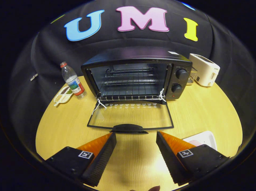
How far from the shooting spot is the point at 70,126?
11.30 inches

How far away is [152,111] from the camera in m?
0.324

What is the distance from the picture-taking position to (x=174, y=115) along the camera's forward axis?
292 millimetres

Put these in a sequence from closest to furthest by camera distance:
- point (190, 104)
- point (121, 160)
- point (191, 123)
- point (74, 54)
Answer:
point (121, 160), point (191, 123), point (190, 104), point (74, 54)

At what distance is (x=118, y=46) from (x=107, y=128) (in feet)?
1.979

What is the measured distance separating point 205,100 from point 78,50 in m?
0.942

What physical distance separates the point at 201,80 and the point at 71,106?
2.526 ft

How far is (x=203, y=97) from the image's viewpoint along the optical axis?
0.337 metres

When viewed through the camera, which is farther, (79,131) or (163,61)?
(79,131)

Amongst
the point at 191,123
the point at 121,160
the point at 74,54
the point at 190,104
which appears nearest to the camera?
the point at 121,160

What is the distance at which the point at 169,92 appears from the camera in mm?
282

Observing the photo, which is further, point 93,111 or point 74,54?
point 74,54

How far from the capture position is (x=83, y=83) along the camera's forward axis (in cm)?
60.2

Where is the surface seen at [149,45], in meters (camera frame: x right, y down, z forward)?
(0.151, -0.441, 0.525)

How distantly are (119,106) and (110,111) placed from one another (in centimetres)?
4.9

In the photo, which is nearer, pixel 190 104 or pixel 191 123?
pixel 191 123

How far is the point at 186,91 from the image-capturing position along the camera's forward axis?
0.389 meters

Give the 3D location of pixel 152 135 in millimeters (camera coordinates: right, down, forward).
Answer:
(76, 149, 239)

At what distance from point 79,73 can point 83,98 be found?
397 mm

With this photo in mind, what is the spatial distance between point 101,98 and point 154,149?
0.279m

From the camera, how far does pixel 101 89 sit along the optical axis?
1.099ft

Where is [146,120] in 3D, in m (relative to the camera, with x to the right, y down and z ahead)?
(0.065, 0.103, 0.295)

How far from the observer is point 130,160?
174 mm
